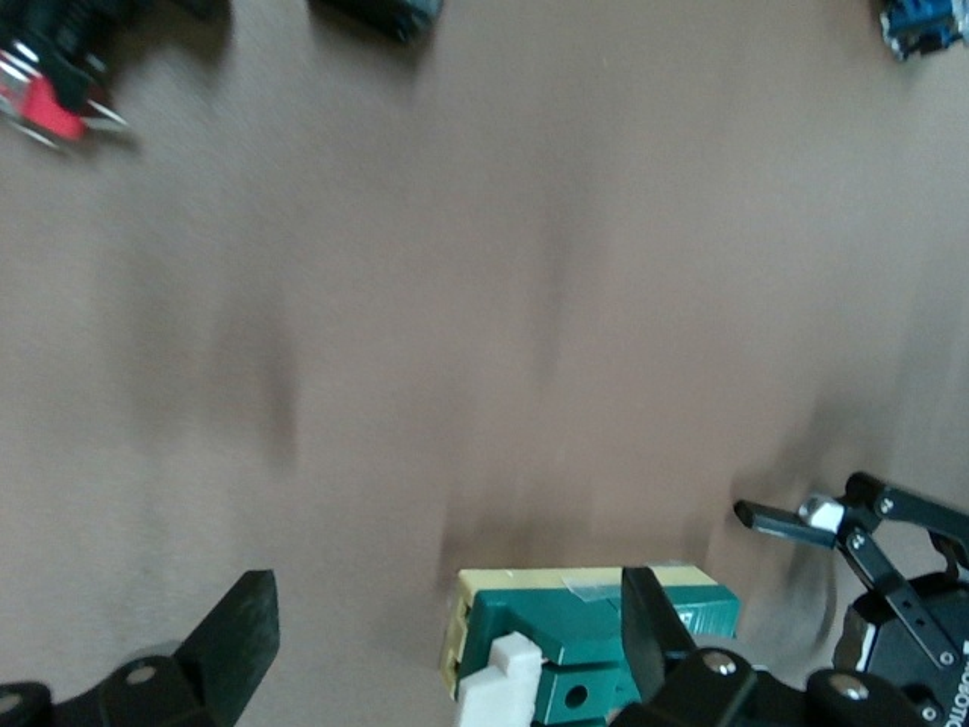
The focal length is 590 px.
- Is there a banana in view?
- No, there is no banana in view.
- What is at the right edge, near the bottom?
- It is a black mechanical gripper with jointed metal links.
- What is the lateral distance, with direction, from the gripper tips to the point at pixel 583,644, in m?
- 0.043 m right
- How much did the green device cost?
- Can't tell from the photo.
- How far is the point at pixel 583,644 beyond where the jaws currently end, along the gripper axis, in m?
- 0.025 m
